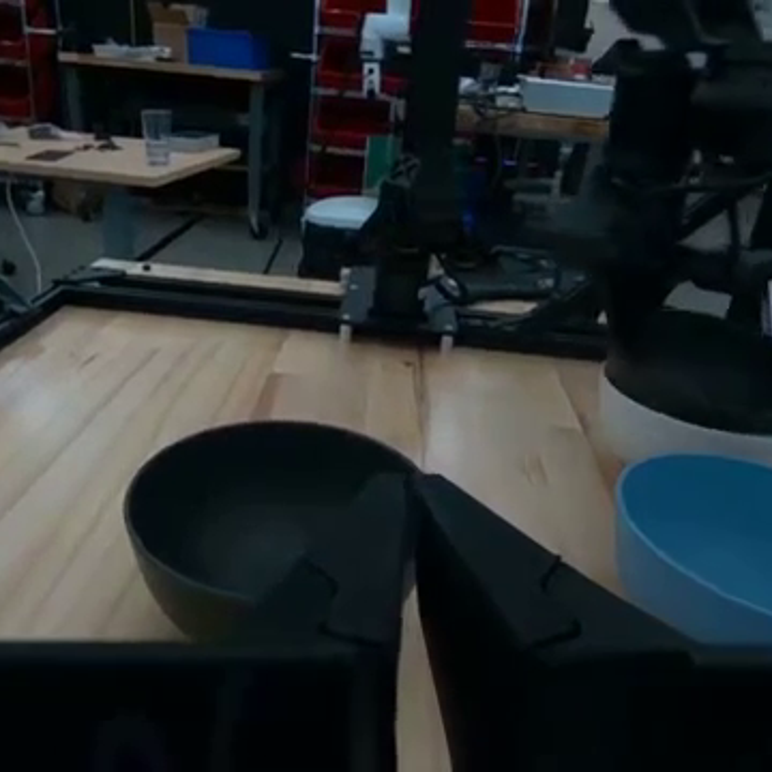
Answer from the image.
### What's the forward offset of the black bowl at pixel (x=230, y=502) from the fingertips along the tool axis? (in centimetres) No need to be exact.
25

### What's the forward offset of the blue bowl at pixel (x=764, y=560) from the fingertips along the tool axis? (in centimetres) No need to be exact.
25

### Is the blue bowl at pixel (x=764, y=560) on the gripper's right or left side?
right

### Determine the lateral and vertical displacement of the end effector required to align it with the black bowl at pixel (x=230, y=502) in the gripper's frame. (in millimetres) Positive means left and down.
82, 136

